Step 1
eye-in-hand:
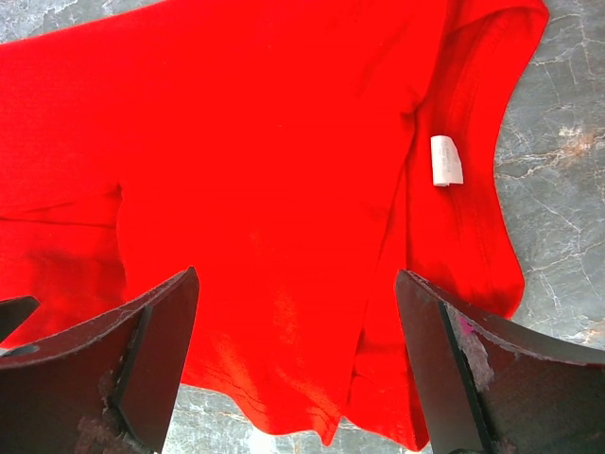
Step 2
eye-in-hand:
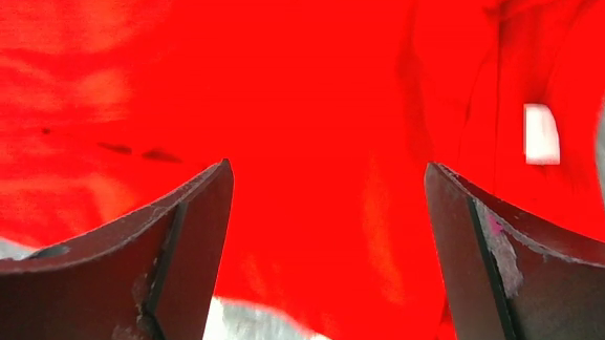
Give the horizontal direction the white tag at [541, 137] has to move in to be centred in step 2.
left
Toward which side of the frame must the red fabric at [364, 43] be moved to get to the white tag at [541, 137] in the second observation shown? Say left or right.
right
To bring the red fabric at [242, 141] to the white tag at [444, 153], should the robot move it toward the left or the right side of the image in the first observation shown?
right
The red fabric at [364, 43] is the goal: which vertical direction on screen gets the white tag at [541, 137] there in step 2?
up
